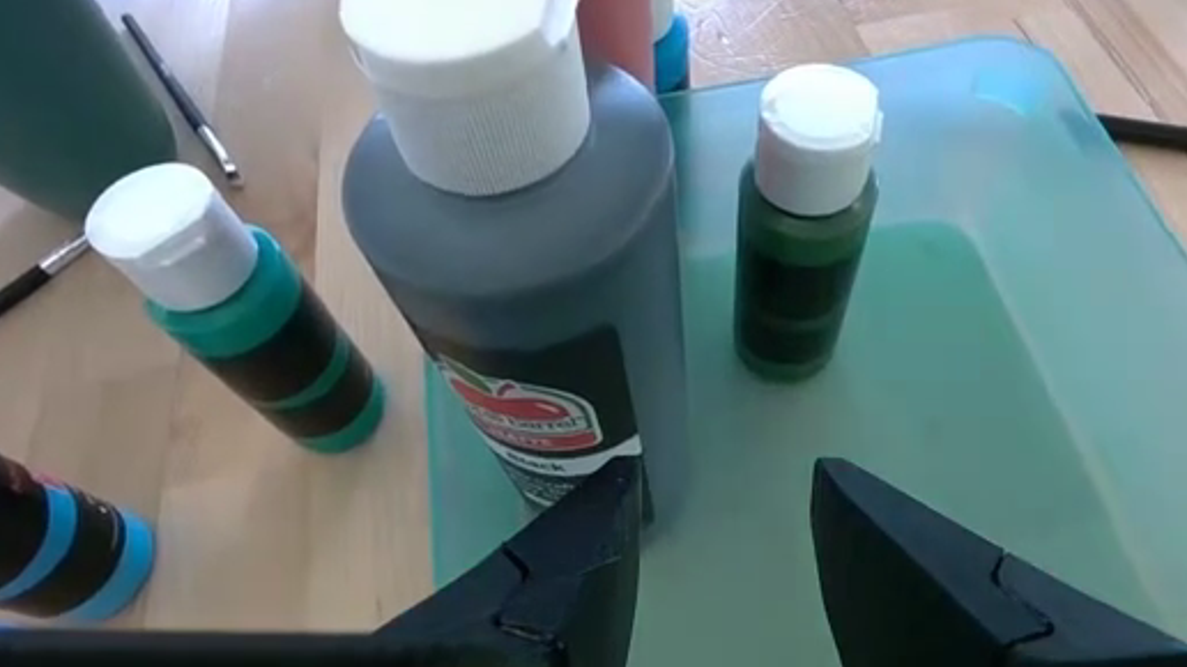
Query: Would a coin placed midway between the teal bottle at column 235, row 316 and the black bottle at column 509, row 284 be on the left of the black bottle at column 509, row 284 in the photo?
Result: Yes.
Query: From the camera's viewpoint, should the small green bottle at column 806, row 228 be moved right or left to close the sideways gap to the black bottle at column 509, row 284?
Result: Left.
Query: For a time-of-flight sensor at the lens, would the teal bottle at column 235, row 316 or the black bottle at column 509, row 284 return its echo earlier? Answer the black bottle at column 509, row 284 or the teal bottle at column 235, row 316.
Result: The black bottle.
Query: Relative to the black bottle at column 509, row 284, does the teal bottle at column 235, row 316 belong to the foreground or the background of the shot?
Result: The background.
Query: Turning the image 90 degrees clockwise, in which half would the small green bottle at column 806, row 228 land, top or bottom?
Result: Bottom.
